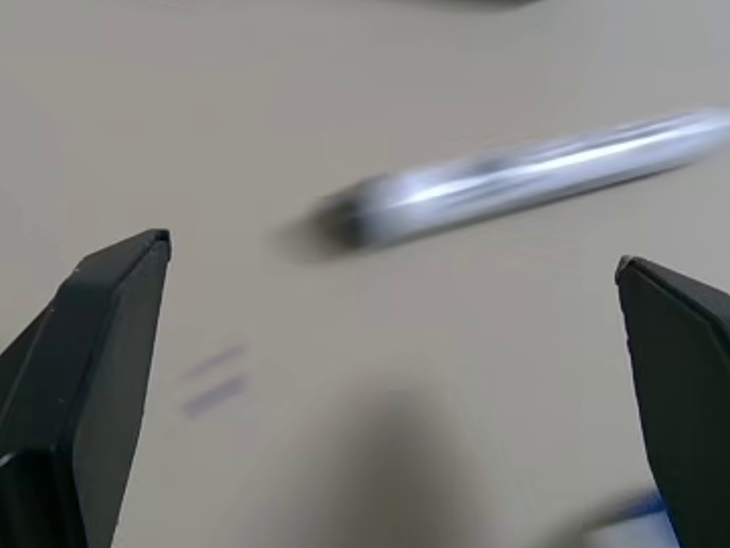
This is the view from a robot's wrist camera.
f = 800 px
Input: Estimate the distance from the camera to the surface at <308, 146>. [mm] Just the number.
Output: 225
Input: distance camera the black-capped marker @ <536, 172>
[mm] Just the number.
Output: 214
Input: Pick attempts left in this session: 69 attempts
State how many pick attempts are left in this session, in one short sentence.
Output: There are 69 pick attempts left.
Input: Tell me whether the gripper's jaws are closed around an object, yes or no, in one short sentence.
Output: No, the jaws are open with nothing held between them.
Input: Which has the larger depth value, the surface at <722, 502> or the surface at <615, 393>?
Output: surface at <615, 393>
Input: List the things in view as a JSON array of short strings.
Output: ["two black gripper jaws", "shiny silvery cylinder with a dark tip", "faint purple marks", "blue and white object partly in view", "dark object at the top edge", "pale flat surface"]
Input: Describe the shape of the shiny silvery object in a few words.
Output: A long, thin cylinder
